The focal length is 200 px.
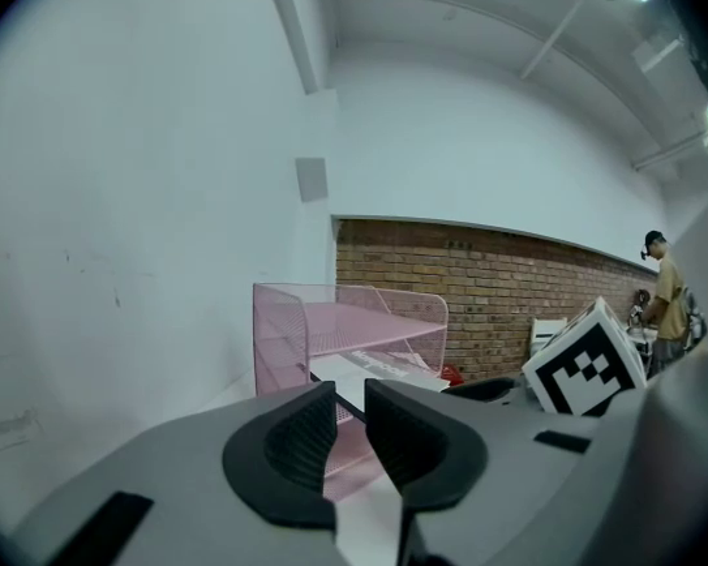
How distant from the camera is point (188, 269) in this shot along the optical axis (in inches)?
12.56

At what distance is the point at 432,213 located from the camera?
3.285 ft

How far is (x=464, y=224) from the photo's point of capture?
40.94 inches

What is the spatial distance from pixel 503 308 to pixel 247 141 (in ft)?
5.16

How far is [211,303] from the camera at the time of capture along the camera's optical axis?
1.276ft

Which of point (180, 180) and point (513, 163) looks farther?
point (513, 163)

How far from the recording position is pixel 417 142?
3.264ft

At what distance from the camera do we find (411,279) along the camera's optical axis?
1155mm

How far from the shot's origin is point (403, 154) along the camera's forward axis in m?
1.00

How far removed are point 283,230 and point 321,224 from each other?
23.7cm

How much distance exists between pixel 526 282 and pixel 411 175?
106.0cm

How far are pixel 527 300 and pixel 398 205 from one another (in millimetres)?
1115

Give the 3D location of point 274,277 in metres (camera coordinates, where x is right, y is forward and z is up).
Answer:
(-0.306, 0.724, 0.024)

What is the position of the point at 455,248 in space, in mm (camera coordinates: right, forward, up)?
(634, 1145, 219)

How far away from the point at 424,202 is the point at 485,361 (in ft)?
3.59

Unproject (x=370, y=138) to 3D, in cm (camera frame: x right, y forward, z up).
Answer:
(10.1, 100.2, 83.9)

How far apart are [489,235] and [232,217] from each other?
1.39 metres

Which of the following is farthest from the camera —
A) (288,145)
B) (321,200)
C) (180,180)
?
(321,200)

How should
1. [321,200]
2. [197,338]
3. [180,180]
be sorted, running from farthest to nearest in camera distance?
[321,200], [197,338], [180,180]

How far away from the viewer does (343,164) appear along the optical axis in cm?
101.0

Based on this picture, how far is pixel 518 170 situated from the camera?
38.43 inches

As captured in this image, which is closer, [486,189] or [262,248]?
[262,248]
